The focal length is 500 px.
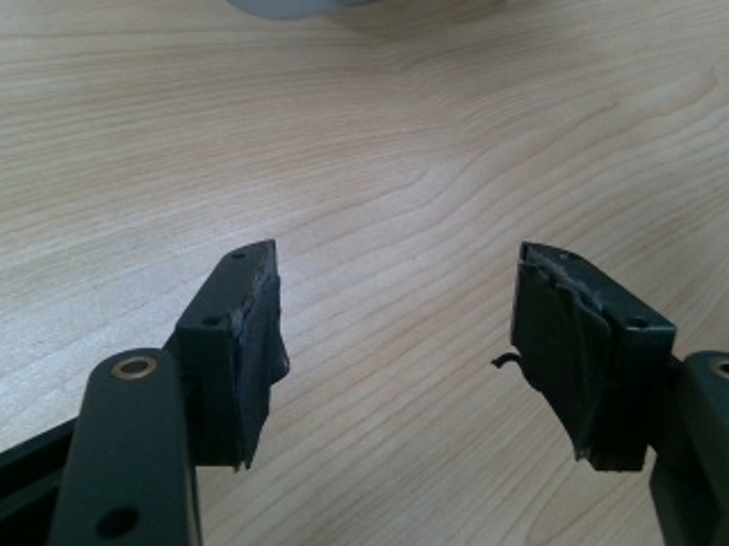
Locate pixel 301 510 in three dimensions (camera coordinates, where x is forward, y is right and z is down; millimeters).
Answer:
(135, -17, 65)

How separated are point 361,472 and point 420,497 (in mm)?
21

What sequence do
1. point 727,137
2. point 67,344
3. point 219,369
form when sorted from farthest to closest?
point 727,137 > point 67,344 > point 219,369

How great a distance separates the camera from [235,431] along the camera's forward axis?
0.247ft

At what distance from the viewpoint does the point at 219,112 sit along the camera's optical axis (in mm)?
172

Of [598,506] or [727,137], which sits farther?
[727,137]

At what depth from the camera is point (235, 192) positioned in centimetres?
16.3

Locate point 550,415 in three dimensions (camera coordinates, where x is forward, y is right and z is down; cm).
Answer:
(18.2, 6.8, 5.2)

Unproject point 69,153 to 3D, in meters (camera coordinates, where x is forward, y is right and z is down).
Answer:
(0.144, -0.088, -0.036)

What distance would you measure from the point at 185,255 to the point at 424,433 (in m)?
0.093

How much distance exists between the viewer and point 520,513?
0.162 meters

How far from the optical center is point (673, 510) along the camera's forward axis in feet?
0.226

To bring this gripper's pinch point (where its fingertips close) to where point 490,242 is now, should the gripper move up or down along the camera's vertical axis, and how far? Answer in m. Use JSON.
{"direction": "up", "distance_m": 0.020}

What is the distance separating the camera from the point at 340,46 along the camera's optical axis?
8.27 inches

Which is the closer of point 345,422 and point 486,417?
point 345,422

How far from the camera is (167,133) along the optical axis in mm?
161

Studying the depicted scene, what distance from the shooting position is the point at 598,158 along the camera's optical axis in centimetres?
25.7

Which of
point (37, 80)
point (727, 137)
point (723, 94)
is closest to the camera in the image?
point (37, 80)

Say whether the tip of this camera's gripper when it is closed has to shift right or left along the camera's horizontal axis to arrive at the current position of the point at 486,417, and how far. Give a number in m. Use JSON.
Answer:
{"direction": "right", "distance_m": 0.036}

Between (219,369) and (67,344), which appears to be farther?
(67,344)

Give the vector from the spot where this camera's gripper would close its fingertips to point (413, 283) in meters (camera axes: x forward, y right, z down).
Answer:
(0.065, 0.012, -0.004)

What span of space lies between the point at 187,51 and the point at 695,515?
190 mm

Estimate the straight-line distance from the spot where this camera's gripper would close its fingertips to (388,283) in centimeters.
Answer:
6.1

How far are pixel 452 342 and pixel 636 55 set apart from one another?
0.259 m

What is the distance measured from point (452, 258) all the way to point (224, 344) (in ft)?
0.435

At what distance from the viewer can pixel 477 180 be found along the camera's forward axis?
21.3 cm

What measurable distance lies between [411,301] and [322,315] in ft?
0.112
